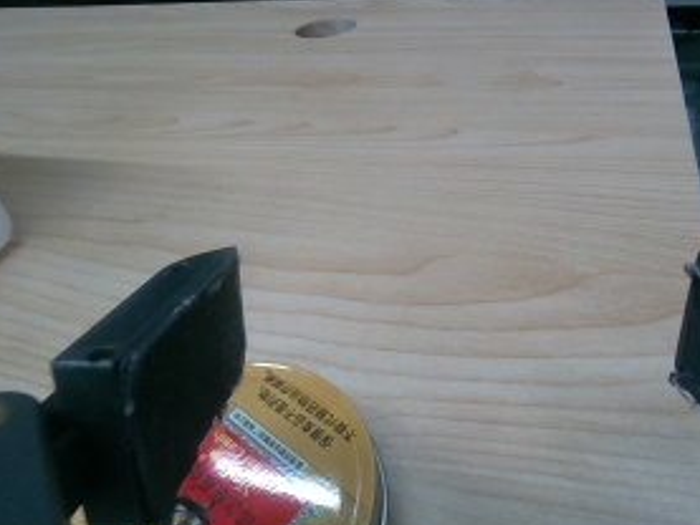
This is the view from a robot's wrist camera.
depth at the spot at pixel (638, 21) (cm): 35.7
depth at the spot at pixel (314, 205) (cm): 24.0
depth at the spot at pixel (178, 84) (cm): 38.2
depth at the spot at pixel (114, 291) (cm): 21.5
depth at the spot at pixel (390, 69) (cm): 35.1
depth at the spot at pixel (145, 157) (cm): 30.1
